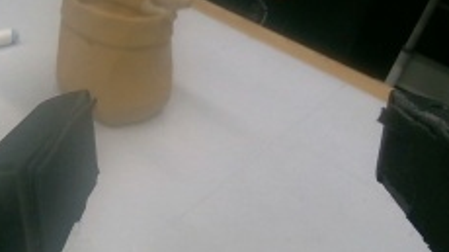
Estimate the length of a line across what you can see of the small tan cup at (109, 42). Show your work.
Actual size ≈ 7.5 cm
Edge pixels: (58, 38), (171, 47)
Size in pixels = √((171 - 58)² + (47 - 38)²) = 113 px
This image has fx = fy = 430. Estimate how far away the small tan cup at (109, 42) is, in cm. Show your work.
Depth = focal length × actual size / size in pixels = 430 × 7.5 / 113 = 28.5 cm
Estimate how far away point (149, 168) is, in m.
0.262
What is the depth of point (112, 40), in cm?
25.9
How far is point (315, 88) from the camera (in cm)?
41.8
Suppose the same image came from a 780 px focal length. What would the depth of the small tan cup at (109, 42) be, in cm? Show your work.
Depth = focal length × actual size / size in pixels = 780 × 7.5 / 113 = 51.8 cm
